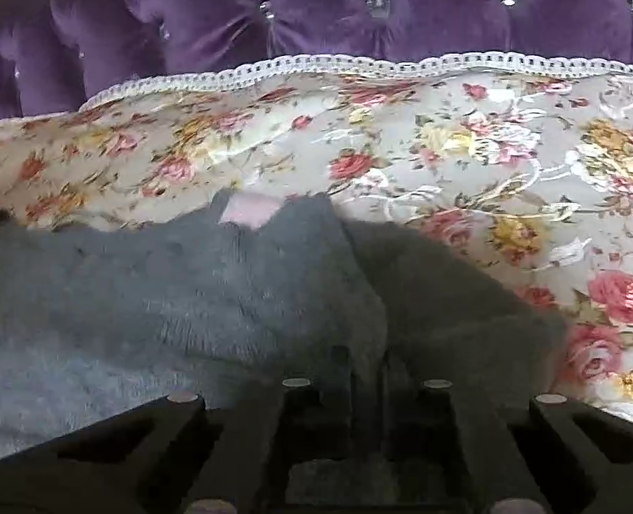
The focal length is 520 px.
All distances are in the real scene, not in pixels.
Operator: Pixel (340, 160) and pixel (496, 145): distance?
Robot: About 0.079 m.
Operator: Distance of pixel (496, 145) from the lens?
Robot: About 0.245 m.
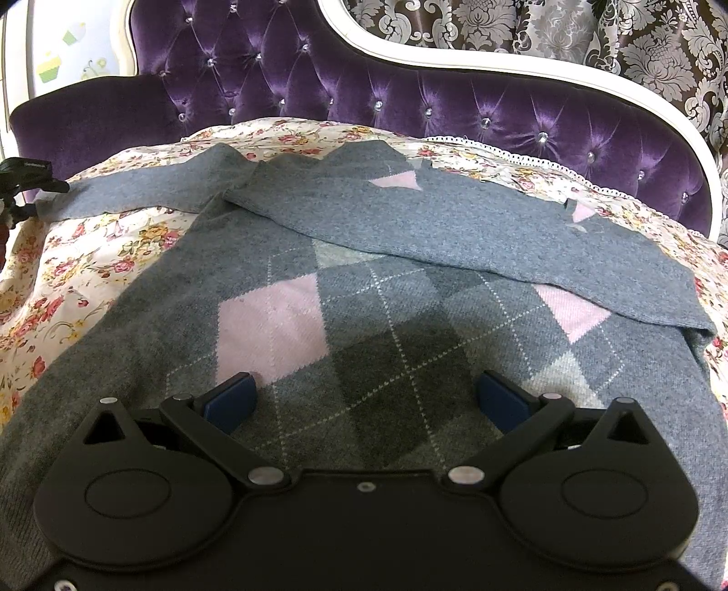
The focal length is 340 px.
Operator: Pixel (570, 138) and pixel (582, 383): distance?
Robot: About 0.446 m.
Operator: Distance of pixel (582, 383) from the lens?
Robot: About 0.126 m.
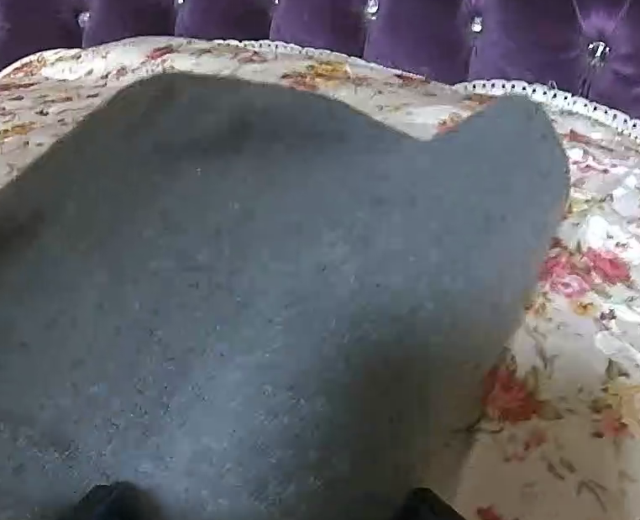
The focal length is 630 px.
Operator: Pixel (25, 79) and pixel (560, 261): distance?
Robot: About 0.476 m.
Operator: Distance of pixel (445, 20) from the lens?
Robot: About 0.462 m.
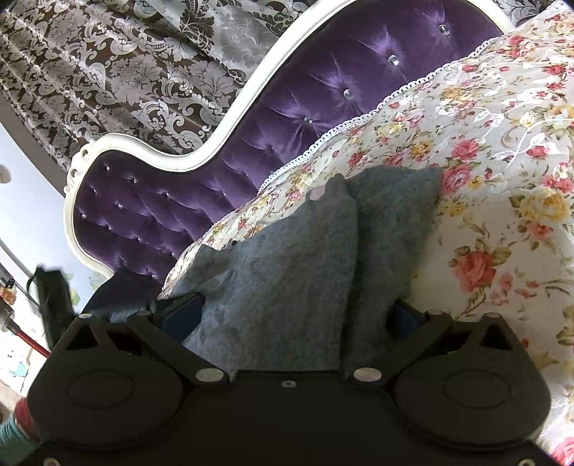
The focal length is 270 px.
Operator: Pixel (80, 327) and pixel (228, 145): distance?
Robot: About 0.516 m.
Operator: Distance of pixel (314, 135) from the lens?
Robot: About 0.424 m.
